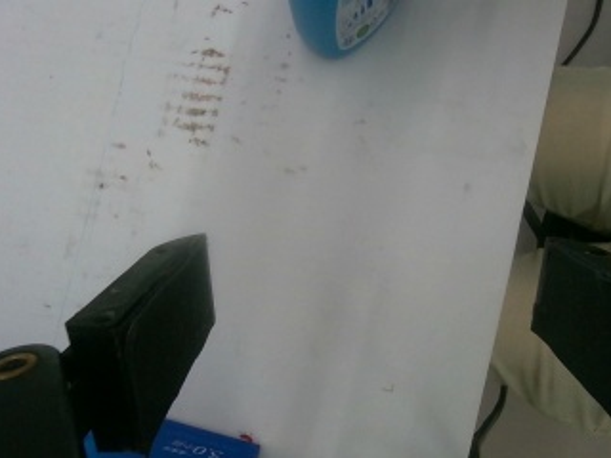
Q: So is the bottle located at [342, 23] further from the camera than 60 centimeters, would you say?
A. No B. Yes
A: A
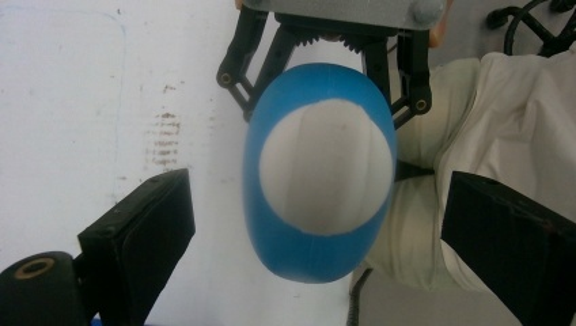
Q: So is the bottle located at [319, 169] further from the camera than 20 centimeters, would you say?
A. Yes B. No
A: B
